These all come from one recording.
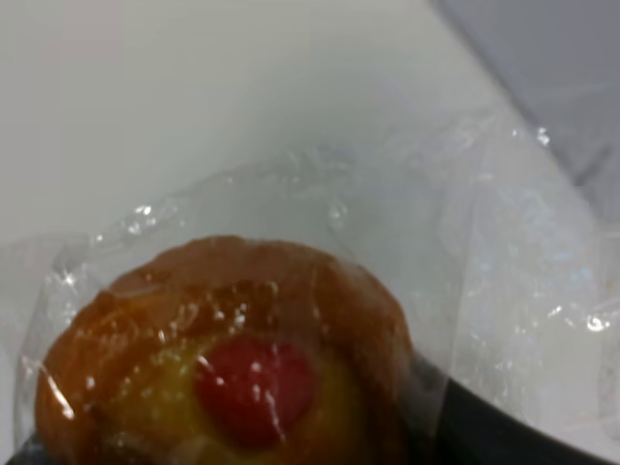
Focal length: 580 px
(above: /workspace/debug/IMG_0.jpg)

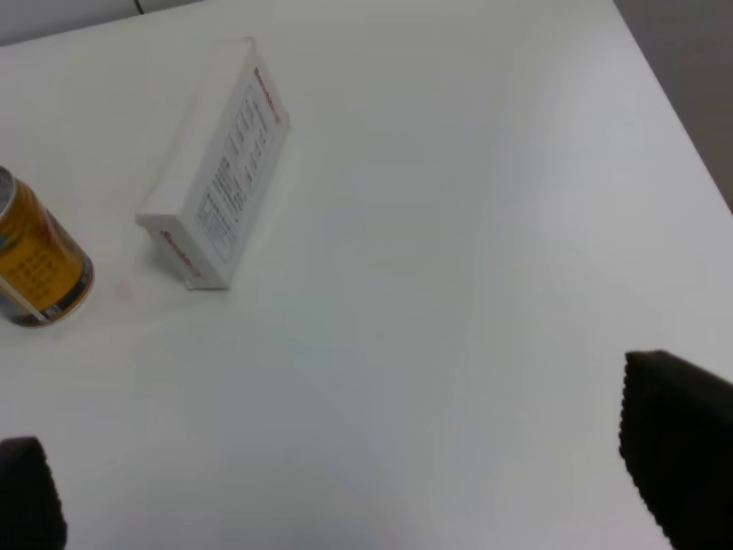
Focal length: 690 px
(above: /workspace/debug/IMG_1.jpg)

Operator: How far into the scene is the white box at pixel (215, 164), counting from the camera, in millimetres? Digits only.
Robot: 431
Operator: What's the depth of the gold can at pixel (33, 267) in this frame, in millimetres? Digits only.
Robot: 420
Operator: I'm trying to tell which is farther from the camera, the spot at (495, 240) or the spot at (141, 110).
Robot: spot at (141, 110)
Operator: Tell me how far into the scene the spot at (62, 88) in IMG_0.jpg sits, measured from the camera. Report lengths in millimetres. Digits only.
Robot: 419
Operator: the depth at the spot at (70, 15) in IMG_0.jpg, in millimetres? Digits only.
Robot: 449
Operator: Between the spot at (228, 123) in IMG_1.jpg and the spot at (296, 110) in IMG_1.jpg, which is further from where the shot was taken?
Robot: spot at (296, 110) in IMG_1.jpg
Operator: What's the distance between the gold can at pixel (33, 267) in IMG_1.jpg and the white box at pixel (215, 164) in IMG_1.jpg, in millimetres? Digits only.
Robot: 125
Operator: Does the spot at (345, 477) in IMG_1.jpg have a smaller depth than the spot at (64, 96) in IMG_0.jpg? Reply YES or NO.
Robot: YES
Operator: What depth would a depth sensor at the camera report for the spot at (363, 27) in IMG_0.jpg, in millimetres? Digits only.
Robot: 478
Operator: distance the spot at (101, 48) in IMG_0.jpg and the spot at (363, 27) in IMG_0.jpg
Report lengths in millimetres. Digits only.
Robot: 205
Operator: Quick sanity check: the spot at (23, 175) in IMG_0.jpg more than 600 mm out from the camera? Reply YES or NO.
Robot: NO
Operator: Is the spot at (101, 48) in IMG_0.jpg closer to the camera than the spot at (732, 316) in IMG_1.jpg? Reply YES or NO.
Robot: NO
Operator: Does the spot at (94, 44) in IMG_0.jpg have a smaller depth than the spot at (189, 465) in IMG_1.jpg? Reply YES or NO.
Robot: NO
